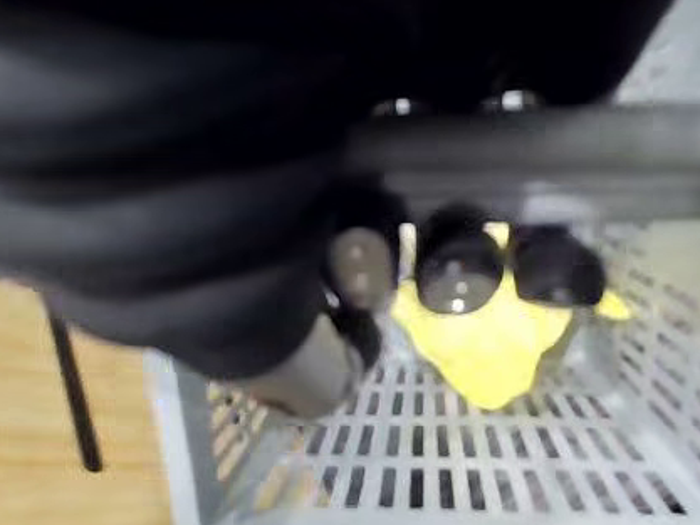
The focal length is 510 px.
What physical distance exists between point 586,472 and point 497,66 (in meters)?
0.245

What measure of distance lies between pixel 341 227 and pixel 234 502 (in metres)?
0.202

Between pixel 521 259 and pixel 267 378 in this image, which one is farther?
pixel 521 259

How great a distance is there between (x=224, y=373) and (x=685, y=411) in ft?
0.814

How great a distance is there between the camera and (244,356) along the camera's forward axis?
0.072m

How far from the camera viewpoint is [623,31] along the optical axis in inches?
2.69

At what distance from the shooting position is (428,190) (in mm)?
78

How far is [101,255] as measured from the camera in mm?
54

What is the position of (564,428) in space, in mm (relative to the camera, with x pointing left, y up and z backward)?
(-125, -97, -283)

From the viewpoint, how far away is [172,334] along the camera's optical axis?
64 millimetres

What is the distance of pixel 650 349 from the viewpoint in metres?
0.269

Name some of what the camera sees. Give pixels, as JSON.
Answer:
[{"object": "yellow vegetable", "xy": [494, 351]}]

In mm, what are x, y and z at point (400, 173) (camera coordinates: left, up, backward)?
(-7, 13, -73)

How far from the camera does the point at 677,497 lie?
0.717ft

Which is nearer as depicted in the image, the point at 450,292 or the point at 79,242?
the point at 79,242

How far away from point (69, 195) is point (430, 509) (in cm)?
22.6

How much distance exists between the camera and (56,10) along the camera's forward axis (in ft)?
0.139

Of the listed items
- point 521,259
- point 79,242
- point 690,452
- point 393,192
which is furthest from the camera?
point 690,452
